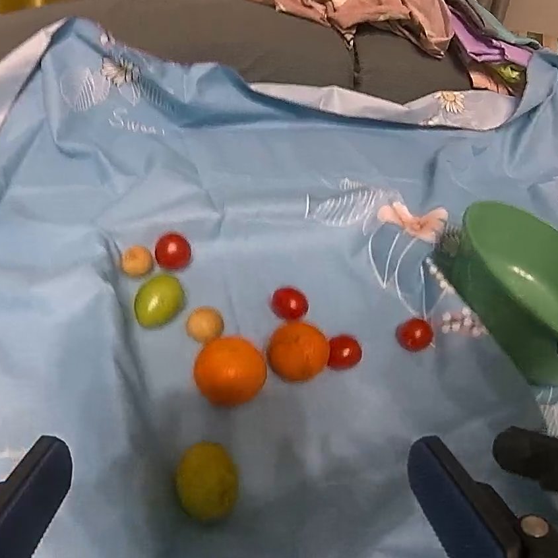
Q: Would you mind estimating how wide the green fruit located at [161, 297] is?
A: 4.1 centimetres
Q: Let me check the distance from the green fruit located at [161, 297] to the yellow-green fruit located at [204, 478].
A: 13.9 centimetres
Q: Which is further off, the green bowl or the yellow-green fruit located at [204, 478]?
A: the green bowl
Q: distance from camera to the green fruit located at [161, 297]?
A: 28.8 centimetres
